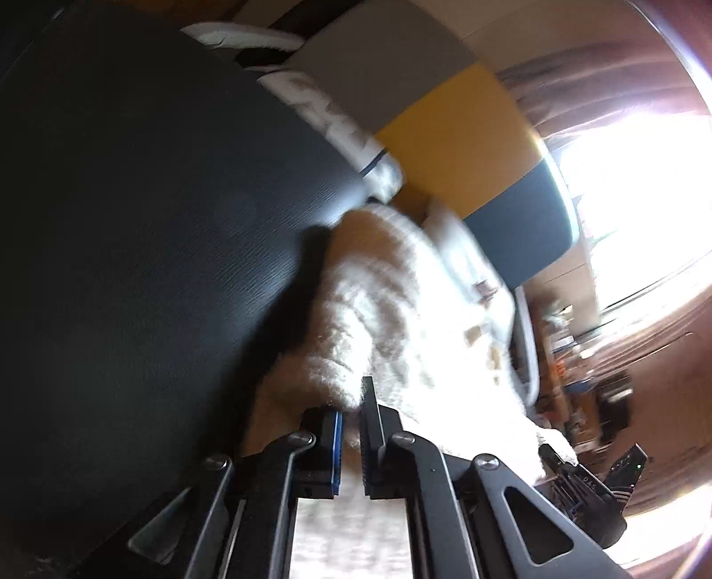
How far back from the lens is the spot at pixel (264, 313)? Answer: about 13.4 centimetres
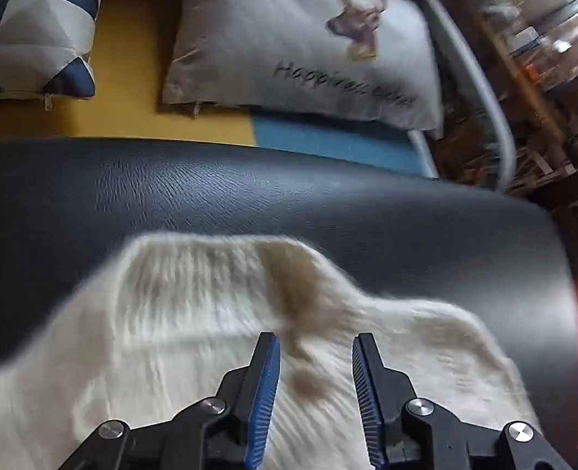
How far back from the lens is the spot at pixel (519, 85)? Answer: about 73.6 centimetres
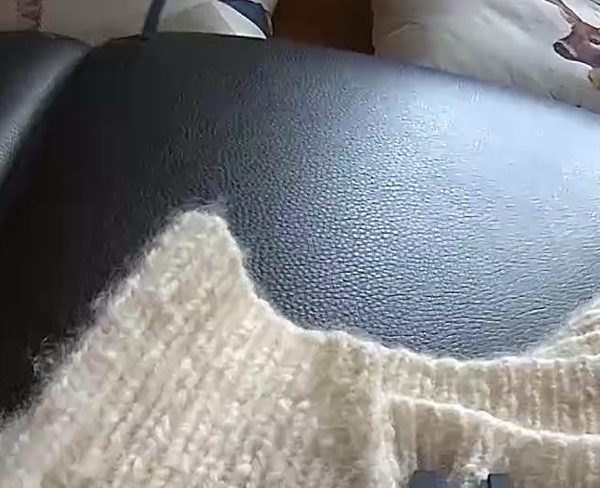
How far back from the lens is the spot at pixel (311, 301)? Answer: about 16.8 centimetres
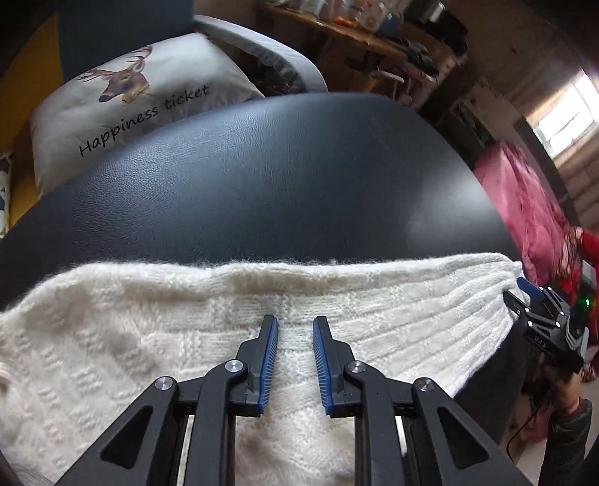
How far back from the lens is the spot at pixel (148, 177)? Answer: about 14.1 centimetres
